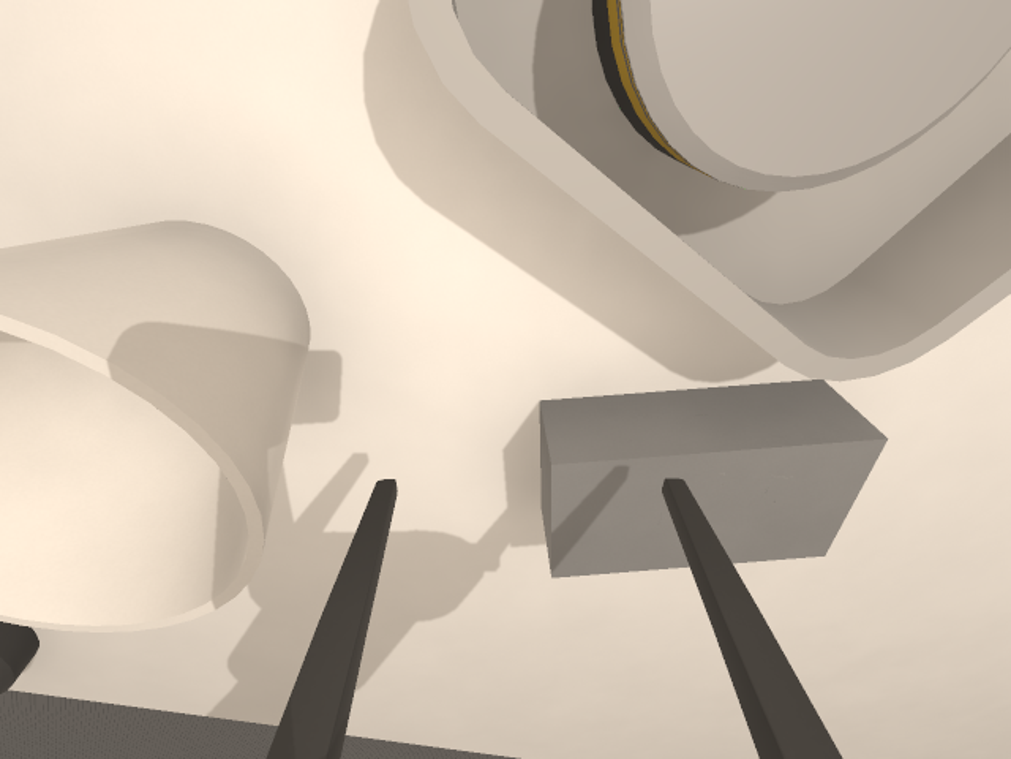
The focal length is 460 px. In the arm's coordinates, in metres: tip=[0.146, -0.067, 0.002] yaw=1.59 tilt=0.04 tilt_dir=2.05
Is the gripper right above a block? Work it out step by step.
Block: at (730, 456)
Where the gripper would land: (517, 379)
Error right in the picture ≈ 0.069 m
Error up in the picture ≈ -0.008 m
Picture right, in the arm's axes = (cos(yaw), sin(yaw)) = (cos(1.59), sin(1.59)) = (-0.019, 1.000)
Picture up, in the arm's axes = (-sin(yaw), cos(yaw)) = (-1.000, -0.019)
Move = error right × picture right + error up × picture up = 0.069 × (-0.019, 1.000) + (-0.008) × (-1.000, -0.019) = (0.007, 0.069) m
New position = tip + move = (0.146, -0.067) + (0.007, 0.069) = (0.153, 0.002) m
Distance to move = √(0.007² + 0.069²) = 0.069 m
Lined up (within 0.02 m)? 0.069 ≥ 0.02, so no
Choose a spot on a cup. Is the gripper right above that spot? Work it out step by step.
Cup: at (111, 459)
Where the gripper would land: (517, 379)
Error right in the picture ≈ -0.123 m
Error up in the picture ≈ -0.001 m
Picture right, in the arm's axes = (cos(yaw), sin(yaw)) = (cos(1.59), sin(1.59)) = (-0.019, 1.000)
Picture up, in the arm's axes = (-sin(yaw), cos(yaw)) = (-1.000, -0.019)
Move = error right × picture right + error up × picture up = -0.123 × (-0.019, 1.000) + (-0.001) × (-1.000, -0.019) = (0.003, -0.123) m
New position = tip + move = (0.146, -0.067) + (0.003, -0.123) = (0.149, -0.190) m
Distance to move = √(0.003² + (-0.123)²) = 0.123 m
Lined up (within 0.02 m)? 0.123 ≥ 0.02, so no
